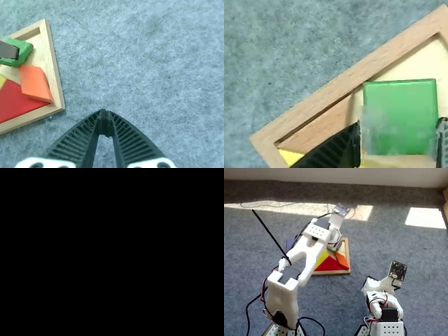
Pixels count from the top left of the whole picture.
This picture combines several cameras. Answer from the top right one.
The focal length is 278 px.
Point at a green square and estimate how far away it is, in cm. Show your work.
Pixel: (400, 116)
Edges: (360, 120), (438, 116)
Apparent size = √((438 − 360)² + (120 − 116)²) = 78 px
Actual size ≈ 3.5 cm
Depth = focal length × actual size / apparent size = 278 × 3.5 / 78 = 12.5 cm
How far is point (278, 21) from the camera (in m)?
0.144
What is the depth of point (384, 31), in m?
0.142
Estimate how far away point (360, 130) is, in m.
0.122
